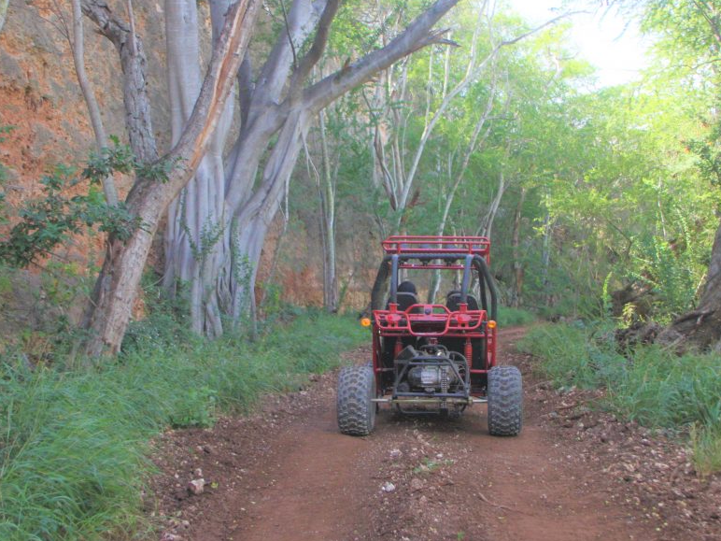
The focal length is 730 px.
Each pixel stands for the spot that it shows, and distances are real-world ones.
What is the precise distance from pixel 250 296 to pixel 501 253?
2774 centimetres

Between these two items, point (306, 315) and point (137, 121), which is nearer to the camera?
point (137, 121)

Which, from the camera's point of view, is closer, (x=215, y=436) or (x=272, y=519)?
(x=272, y=519)

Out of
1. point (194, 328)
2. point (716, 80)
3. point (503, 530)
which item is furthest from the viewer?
point (716, 80)

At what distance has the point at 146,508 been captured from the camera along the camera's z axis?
5.15 m

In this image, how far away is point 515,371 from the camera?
762cm

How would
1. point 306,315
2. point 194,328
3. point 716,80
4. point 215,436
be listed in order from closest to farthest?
point 215,436 → point 194,328 → point 716,80 → point 306,315

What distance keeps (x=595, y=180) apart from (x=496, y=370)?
1980 centimetres

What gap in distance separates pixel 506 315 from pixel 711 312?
2108 cm

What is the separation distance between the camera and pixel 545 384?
10.6 metres

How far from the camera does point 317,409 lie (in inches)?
367

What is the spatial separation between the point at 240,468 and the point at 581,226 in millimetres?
23660

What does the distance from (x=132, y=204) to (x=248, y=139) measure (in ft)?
16.7

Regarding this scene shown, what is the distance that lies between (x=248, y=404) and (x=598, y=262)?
17.6 metres

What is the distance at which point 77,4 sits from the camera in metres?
9.00

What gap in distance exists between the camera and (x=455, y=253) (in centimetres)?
791

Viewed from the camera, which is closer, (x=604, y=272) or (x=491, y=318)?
(x=491, y=318)

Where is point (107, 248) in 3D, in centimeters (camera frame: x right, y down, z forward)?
(-293, -26, 859)

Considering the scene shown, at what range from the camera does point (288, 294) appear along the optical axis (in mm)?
24850

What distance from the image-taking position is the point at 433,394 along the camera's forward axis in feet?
24.4

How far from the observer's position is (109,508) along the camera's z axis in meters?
4.70

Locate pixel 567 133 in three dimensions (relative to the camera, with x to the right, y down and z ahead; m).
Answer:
(8.01, -5.31, 28.00)

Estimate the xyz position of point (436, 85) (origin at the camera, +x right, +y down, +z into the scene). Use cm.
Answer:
(287, -698, 2740)
